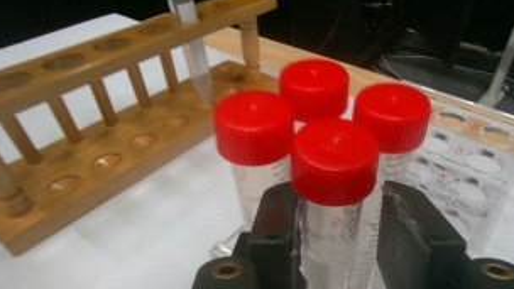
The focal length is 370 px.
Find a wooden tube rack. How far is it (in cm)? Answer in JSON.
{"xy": [31, 195], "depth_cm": 22.6}
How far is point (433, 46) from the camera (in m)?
1.627
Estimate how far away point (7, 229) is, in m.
0.208
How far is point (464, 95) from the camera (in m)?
1.594
